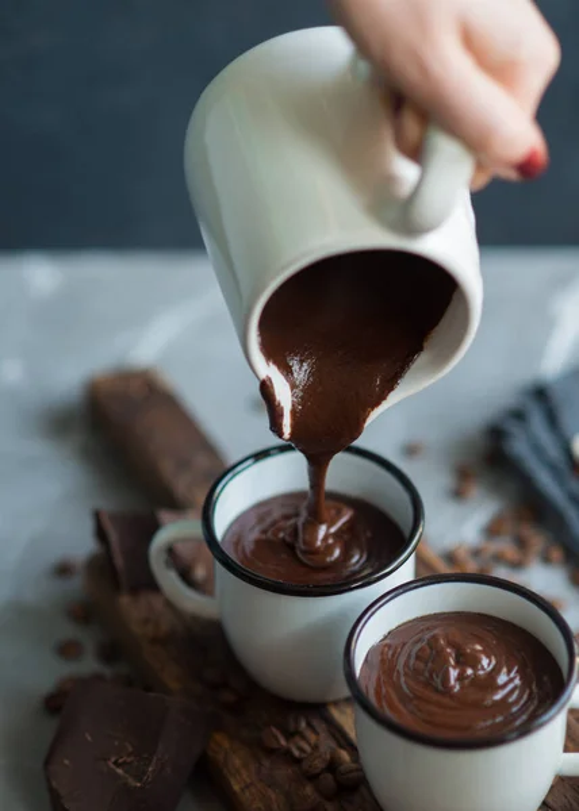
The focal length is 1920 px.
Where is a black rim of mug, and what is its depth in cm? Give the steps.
Pixel: (310, 588)
Opposite edges: (204, 529), (424, 523)
Size in pixels = √((424 − 204)² + (529 − 523)²) = 220 px
Actual size ≈ 8.0 cm
Distance from the camera = focal length × actual size ÷ size in pixels = 1920 × 8.0 ÷ 220 = 69.8 cm
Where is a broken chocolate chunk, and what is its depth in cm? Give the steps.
Pixel: (127, 546)
Opposite edges: (118, 512), (140, 590)
Size in pixels = √((140 − 118)² + (590 − 512)²) = 81 px
Actual size ≈ 3.3 cm
Distance from the camera = focal length × actual size ÷ size in pixels = 1920 × 3.3 ÷ 81 = 78.2 cm
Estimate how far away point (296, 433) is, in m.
0.67
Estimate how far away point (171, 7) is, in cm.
101.1
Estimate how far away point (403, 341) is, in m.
0.66
